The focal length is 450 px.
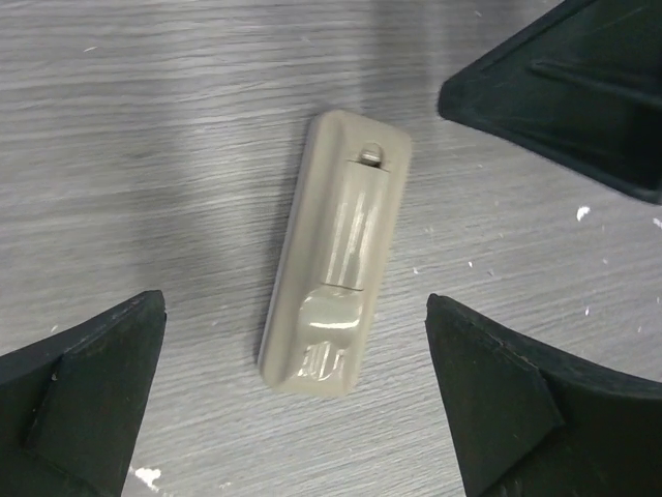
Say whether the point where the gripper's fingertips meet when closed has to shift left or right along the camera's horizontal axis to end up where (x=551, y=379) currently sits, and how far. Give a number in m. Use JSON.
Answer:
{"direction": "right", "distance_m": 0.052}

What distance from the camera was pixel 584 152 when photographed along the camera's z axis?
5.45 inches

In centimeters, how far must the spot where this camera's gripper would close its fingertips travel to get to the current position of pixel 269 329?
6.5

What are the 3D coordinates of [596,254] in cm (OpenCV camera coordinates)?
(16.4, 0.4, 28.6)

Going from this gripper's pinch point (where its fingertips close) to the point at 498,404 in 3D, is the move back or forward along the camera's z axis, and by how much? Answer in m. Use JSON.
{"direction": "back", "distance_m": 0.049}

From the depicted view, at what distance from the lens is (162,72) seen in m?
0.19

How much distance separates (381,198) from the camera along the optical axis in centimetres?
20.7

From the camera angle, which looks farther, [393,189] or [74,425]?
[393,189]

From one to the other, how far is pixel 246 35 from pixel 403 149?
3.48 inches

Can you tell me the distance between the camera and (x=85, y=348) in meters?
0.09

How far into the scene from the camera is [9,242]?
0.569 feet

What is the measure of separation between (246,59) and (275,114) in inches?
1.06

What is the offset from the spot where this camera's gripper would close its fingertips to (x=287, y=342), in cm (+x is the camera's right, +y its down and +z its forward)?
(-0.8, 2.5, 5.8)

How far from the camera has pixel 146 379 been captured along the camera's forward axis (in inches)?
5.12

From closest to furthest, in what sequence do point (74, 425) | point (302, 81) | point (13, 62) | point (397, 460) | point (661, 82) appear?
point (74, 425), point (661, 82), point (13, 62), point (302, 81), point (397, 460)

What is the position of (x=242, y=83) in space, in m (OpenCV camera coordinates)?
(-0.040, -0.074, 0.199)

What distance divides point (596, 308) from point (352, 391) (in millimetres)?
170

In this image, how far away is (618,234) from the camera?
0.29m

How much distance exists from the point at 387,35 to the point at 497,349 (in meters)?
0.17

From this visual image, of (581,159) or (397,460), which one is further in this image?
(397,460)

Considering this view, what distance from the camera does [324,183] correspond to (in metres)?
0.20

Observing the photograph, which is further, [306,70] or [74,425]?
[306,70]

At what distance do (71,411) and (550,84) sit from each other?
0.509 feet

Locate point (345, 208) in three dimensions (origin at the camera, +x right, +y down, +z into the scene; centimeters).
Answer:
(0.6, -1.8, 20.2)

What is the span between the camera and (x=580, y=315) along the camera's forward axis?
288mm

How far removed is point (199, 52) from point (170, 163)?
0.05m

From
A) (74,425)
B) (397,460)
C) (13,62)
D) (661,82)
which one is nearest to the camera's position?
(74,425)
